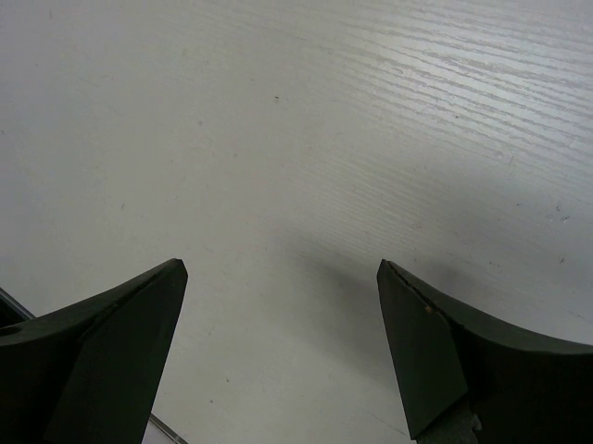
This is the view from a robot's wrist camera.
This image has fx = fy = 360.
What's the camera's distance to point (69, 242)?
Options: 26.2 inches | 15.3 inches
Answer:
15.3 inches
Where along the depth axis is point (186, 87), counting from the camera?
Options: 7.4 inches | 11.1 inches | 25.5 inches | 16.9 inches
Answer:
11.1 inches
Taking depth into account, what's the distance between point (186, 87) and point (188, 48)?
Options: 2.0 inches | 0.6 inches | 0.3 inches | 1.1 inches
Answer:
1.1 inches
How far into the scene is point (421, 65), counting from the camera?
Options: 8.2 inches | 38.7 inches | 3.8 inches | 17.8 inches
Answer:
8.2 inches
